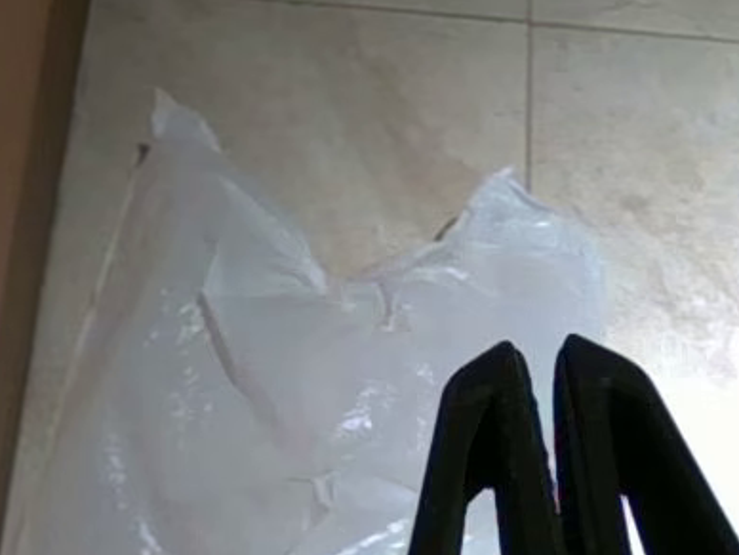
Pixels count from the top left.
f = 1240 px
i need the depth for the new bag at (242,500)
~538 mm

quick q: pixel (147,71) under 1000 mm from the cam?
yes

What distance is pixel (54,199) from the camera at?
~763 mm

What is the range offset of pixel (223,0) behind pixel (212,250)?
~265 mm

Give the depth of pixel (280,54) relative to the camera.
~853 mm

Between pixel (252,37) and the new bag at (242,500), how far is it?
~407 mm

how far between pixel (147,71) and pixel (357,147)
~143 mm

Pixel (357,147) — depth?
~826 mm

